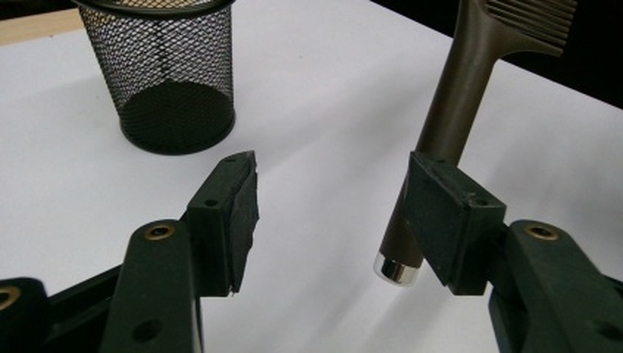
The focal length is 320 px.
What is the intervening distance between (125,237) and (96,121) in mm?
108

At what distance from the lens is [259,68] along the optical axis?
0.312 meters

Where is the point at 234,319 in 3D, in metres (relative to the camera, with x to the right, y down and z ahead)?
(-0.038, 0.071, 0.157)

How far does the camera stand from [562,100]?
1.183 feet

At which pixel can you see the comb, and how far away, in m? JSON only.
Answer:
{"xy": [447, 111], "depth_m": 0.132}

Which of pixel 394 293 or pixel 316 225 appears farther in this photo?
pixel 316 225

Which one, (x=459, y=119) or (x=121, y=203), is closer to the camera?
(x=459, y=119)

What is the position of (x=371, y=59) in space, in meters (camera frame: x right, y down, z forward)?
(0.067, -0.132, 0.358)

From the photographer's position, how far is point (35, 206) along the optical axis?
0.181 metres

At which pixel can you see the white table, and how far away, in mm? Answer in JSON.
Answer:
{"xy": [316, 88], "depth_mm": 302}

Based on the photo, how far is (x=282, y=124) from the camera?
0.261m

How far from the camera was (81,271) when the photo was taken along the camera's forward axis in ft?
0.529

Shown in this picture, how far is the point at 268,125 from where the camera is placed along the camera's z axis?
10.13 inches

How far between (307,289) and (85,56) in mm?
284

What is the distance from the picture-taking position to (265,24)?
374 millimetres

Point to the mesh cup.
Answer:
(174, 72)

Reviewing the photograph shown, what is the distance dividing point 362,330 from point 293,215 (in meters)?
0.077

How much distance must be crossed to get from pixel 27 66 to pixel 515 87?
18.94 inches

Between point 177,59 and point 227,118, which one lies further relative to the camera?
point 227,118

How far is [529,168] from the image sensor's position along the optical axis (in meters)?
0.271
